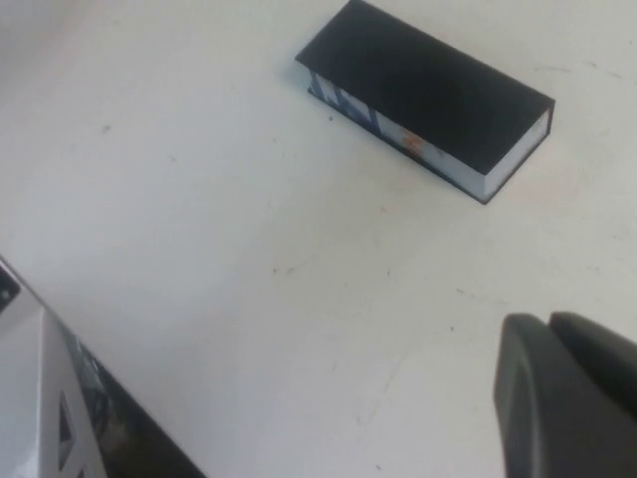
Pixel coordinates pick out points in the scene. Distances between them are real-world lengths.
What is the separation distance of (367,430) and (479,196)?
16.7 cm

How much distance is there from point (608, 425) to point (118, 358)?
0.392 meters

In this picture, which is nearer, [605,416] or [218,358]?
[605,416]

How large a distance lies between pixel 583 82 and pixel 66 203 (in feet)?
1.327

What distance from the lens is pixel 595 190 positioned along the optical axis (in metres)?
0.387

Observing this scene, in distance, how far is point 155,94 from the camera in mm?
528

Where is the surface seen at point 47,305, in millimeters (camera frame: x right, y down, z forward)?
(-202, 40, 456)

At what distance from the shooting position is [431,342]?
0.372 m

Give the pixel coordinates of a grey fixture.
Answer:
(31,397)

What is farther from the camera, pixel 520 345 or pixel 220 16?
pixel 220 16

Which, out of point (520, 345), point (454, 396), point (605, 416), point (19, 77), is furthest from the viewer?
point (19, 77)

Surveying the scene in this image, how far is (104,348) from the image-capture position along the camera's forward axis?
42.8cm

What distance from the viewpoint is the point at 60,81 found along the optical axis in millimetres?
566

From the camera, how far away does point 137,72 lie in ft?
1.788

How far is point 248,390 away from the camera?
388 mm

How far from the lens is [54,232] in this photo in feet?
1.597

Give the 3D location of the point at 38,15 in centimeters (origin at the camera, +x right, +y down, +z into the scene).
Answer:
(-28.3, -24.1, 61.8)

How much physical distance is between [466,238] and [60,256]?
0.308 meters
